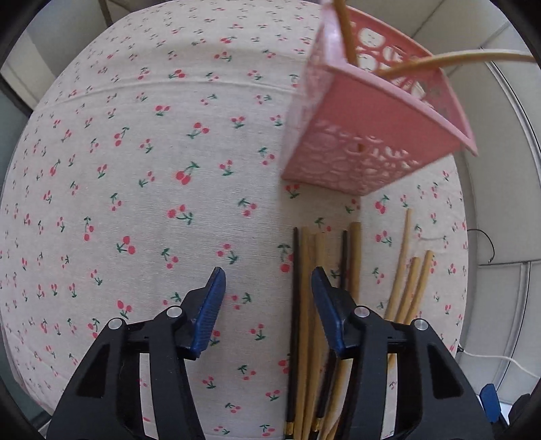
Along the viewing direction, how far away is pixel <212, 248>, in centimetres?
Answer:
12.8 cm, roughly.
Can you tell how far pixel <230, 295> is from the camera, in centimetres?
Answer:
About 12.6 cm from the camera.
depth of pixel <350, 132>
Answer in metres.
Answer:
It's about 0.076 m away.
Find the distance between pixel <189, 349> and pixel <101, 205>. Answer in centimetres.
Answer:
12.6 cm or so.
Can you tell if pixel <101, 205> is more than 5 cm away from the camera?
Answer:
yep
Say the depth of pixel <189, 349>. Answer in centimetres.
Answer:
Somewhere near 6.1 cm.
